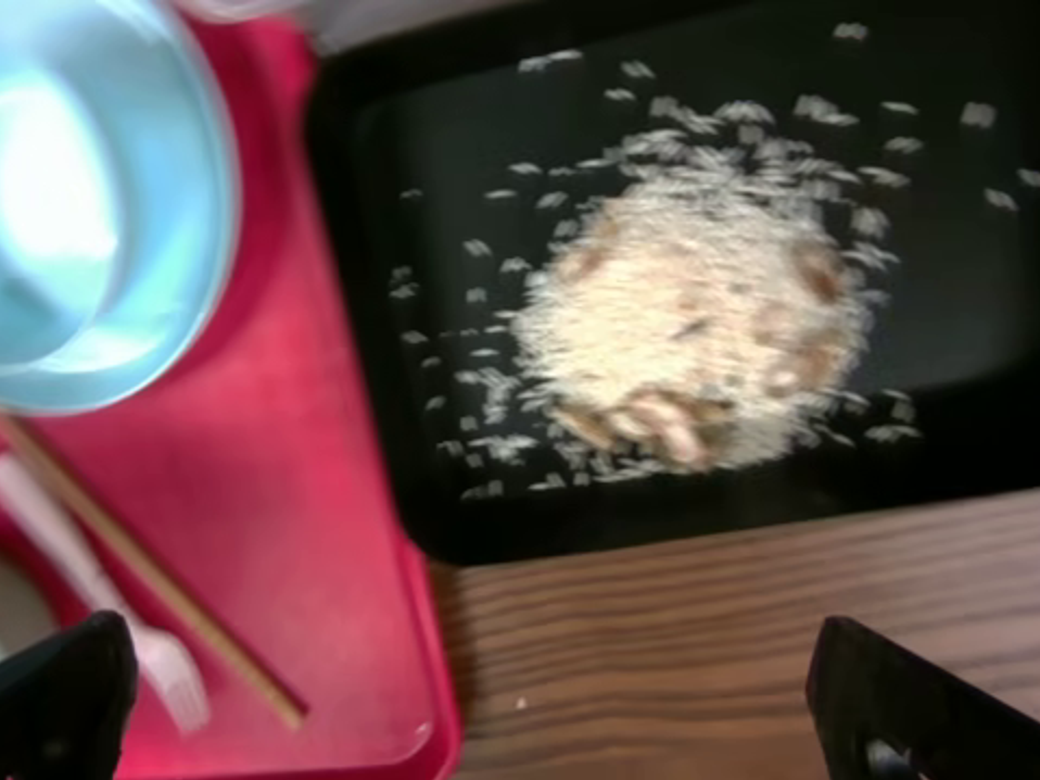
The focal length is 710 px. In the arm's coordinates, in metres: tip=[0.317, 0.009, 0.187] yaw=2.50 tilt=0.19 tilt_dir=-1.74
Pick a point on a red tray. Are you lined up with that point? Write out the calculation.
Red tray: at (229, 459)
Going straight down, the gripper lands at: (515, 353)
Error right in the image ≈ -0.126 m
Error up in the image ≈ -0.053 m
Image right, in the arm's axes = (cos(yaw), sin(yaw)) = (cos(2.50), sin(2.50)) = (-0.801, 0.598)
Image up, in the arm's axes = (-sin(yaw), cos(yaw)) = (-0.598, -0.801)
Move = error right × image right + error up × image up = -0.126 × (-0.801, 0.598) + (-0.053) × (-0.598, -0.801) = (0.133, -0.033) m
New position = tip + move = (0.317, 0.009) + (0.133, -0.033) = (0.450, -0.024) m
Distance to move = √(0.133² + (-0.033)²) = 0.137 m
Lined up (within 0.02 m)? 0.137 ≥ 0.02, so no
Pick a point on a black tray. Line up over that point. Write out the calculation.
Black tray: at (1015, 322)
Going straight down, the gripper lands at: (515, 353)
Error right in the image ≈ 0.183 m
Error up in the image ≈ 0.018 m
Image right, in the arm's axes = (cos(yaw), sin(yaw)) = (cos(2.50), sin(2.50)) = (-0.801, 0.598)
Image up, in the arm's axes = (-sin(yaw), cos(yaw)) = (-0.598, -0.801)
Move = error right × image right + error up × image up = 0.183 × (-0.801, 0.598) + 0.018 × (-0.598, -0.801) = (-0.157, 0.095) m
New position = tip + move = (0.317, 0.009) + (-0.157, 0.095) = (0.160, 0.104) m
Distance to move = √((-0.157)² + 0.095²) = 0.184 m
Lined up before the move (within 0.02 m)? 0.184 ≥ 0.02, so no
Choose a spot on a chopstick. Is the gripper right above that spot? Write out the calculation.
Chopstick: at (31, 448)
Going straight down, the gripper lands at: (515, 353)
Error right in the image ≈ -0.219 m
Error up in the image ≈ -0.051 m
Image right, in the arm's axes = (cos(yaw), sin(yaw)) = (cos(2.50), sin(2.50)) = (-0.801, 0.598)
Image up, in the arm's axes = (-sin(yaw), cos(yaw)) = (-0.598, -0.801)
Move = error right × image right + error up × image up = -0.219 × (-0.801, 0.598) + (-0.051) × (-0.598, -0.801) = (0.206, -0.090) m
New position = tip + move = (0.317, 0.009) + (0.206, -0.090) = (0.523, -0.081) m
Distance to move = √(0.206² + (-0.090)²) = 0.225 m
Lined up (within 0.02 m)? 0.225 ≥ 0.02, so no
